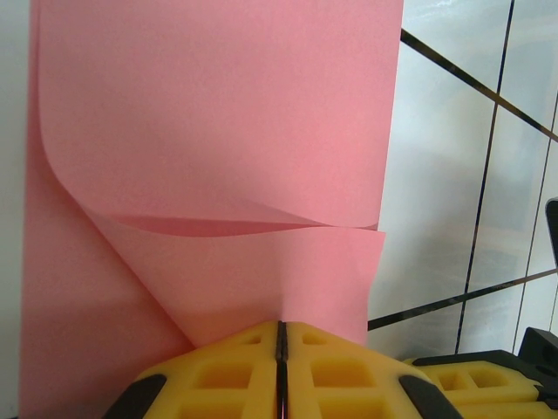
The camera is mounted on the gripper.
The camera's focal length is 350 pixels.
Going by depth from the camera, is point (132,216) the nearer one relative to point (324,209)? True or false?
true

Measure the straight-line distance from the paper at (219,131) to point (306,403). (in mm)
about 56 mm

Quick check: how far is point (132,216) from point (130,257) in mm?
about 8 mm

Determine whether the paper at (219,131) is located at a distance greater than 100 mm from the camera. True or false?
false

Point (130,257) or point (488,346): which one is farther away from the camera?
point (488,346)

